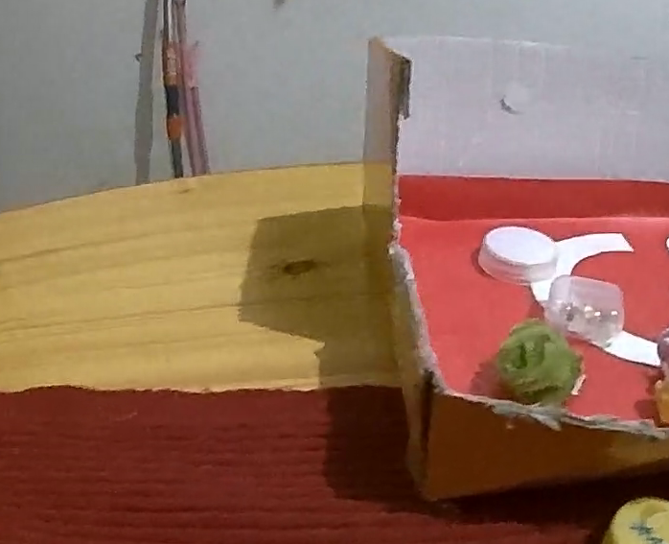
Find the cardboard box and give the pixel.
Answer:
[640, 453]

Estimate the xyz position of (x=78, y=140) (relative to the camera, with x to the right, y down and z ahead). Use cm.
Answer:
(-63.7, -35.3, 134.8)

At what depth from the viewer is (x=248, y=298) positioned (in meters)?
0.292

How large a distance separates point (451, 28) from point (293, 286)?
1104 millimetres

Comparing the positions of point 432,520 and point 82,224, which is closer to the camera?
point 432,520

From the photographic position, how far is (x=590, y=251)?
30.8cm

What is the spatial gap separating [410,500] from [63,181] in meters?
1.460

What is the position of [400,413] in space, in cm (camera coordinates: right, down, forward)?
(2.3, 5.1, 20.7)

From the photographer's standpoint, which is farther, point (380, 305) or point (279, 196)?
point (279, 196)

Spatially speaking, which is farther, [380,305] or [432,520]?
[380,305]

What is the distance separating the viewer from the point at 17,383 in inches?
9.95

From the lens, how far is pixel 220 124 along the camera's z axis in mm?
1331

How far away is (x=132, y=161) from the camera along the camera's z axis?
54.39 inches

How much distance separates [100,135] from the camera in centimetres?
134.4

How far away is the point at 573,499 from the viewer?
16.5cm

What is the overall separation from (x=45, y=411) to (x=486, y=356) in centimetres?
18.7

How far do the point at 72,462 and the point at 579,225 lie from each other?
11.60 inches

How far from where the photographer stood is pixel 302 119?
4.344 feet
